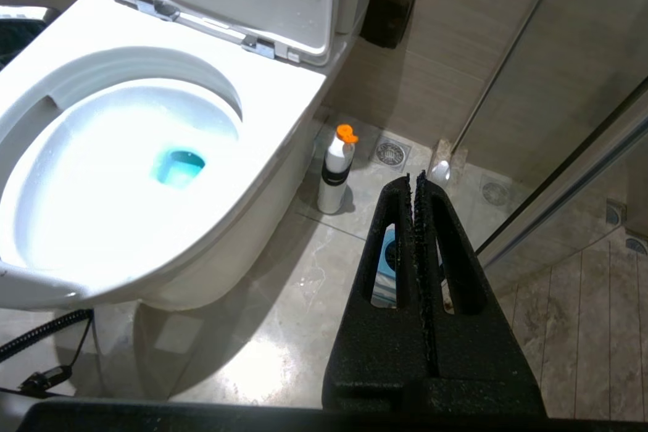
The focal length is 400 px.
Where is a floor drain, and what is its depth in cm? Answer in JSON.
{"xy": [390, 153], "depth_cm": 114.0}
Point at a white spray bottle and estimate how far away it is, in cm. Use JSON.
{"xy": [338, 156], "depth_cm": 80.7}
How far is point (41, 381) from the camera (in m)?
0.574
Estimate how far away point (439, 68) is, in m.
0.951
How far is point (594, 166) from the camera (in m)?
0.316
